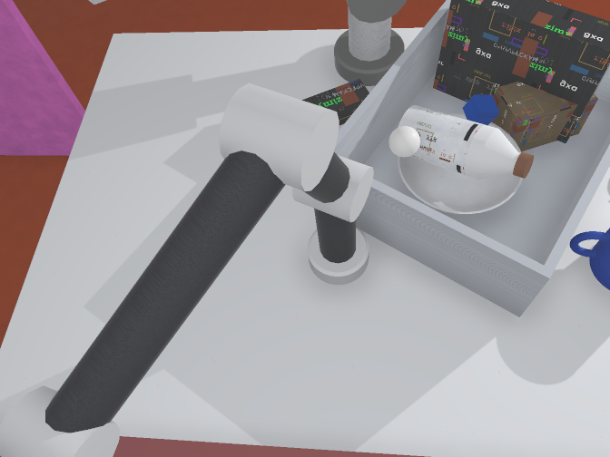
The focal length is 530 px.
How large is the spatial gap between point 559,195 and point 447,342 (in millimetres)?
272

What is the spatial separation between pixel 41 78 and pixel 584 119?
58.69 inches

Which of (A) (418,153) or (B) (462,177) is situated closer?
(A) (418,153)

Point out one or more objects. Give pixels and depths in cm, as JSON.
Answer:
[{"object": "box", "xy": [526, 51], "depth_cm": 70.3}, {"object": "ball", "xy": [404, 141], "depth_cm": 66.3}, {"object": "bottle", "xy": [464, 145], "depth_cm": 65.7}]

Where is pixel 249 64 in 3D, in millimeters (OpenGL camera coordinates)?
(-97, 284, -918)

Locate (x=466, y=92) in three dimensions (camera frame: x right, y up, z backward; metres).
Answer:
(0.248, 0.209, -0.813)

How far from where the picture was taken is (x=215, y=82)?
904 millimetres

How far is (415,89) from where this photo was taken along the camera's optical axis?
82.2 centimetres

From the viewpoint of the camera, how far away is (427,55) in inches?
31.30

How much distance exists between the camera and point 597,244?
2.201 ft

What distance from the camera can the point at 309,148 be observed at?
1.175ft

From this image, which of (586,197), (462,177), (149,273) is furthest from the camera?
(462,177)

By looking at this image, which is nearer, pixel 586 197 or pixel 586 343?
pixel 586 197

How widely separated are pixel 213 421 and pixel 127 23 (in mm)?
2101

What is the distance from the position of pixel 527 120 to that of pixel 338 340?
0.39m

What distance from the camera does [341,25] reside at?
84.99 inches

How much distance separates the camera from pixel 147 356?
398 millimetres

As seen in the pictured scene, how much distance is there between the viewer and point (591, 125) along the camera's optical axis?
78.8 centimetres
